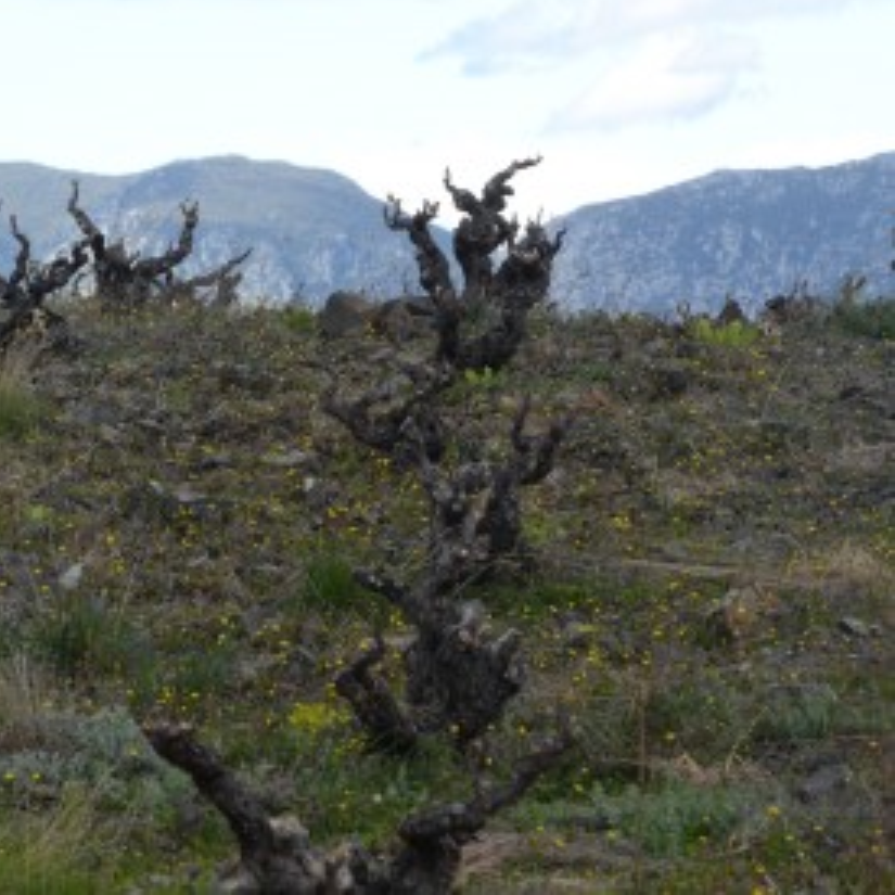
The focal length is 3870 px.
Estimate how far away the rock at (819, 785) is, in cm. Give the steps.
Endpoints: (795, 796), (849, 769)
True size ≈ 21.3 cm
Size in pixels = sqrt((849 - 795)^2 + (796 - 769)^2) = 60 px
Distance from the camera = focal length * true size / size in pixels = 3870 * 21.3 / 60 = 1373.8 cm
